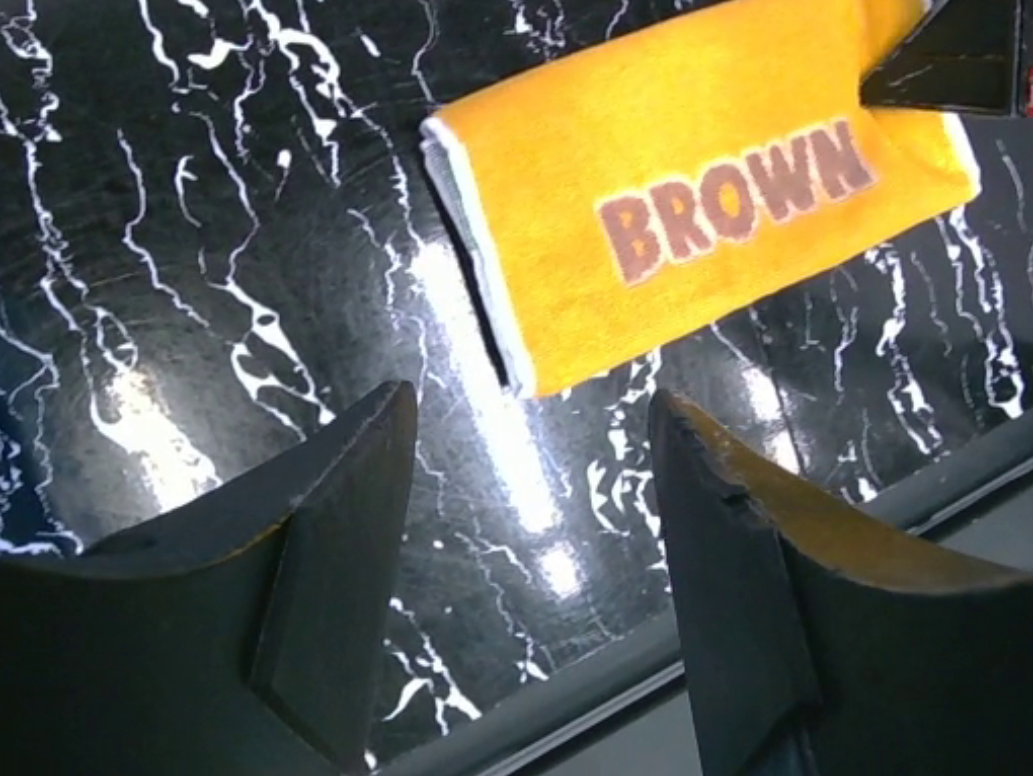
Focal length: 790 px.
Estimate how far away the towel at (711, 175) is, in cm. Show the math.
Real span ≈ 12.9 cm
Endpoints: (656, 27), (758, 298)
Span in pixels = √((758 − 656)² + (298 − 27)²) = 290 px
Depth = focal length × real span ÷ span in pixels = 790 × 12.9 ÷ 290 = 35.1 cm
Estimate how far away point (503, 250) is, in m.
0.325
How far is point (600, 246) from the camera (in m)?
0.338
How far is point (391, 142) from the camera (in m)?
0.333
